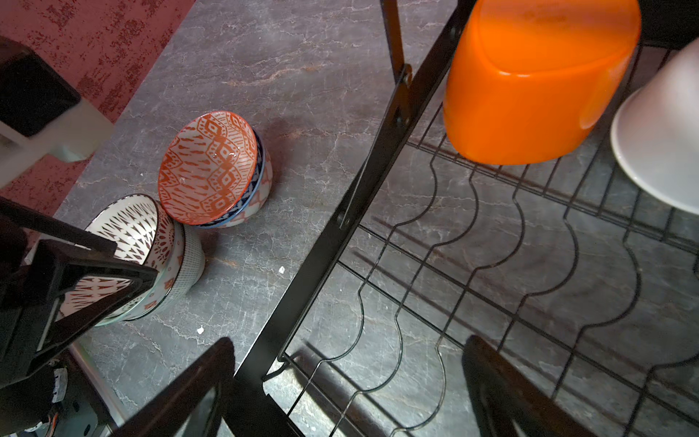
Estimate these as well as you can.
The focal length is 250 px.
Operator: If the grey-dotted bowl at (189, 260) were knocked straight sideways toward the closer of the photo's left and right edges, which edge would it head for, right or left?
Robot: left
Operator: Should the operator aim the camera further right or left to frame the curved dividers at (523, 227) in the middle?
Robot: right
